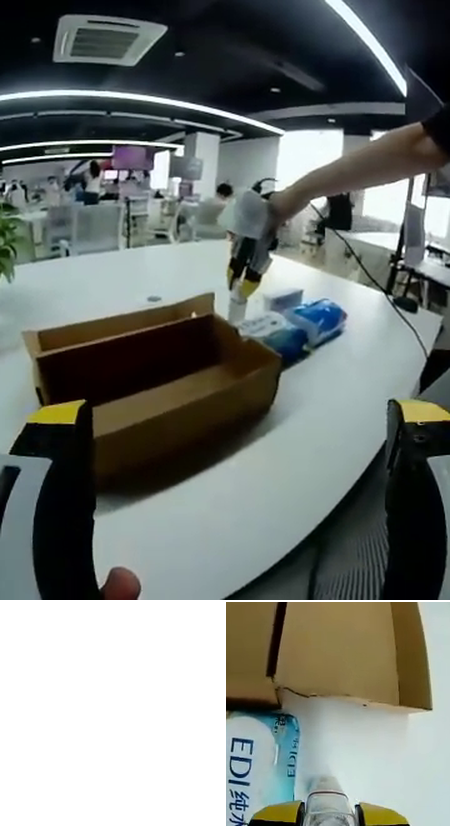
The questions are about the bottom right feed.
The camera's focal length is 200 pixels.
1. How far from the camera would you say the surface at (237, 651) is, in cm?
21.0cm
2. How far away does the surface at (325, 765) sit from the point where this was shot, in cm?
21.4cm
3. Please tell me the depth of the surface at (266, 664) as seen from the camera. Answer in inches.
8.5in
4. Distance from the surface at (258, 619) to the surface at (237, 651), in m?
0.050m
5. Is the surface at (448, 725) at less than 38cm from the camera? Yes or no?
yes
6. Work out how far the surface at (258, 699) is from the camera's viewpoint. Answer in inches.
6.2in
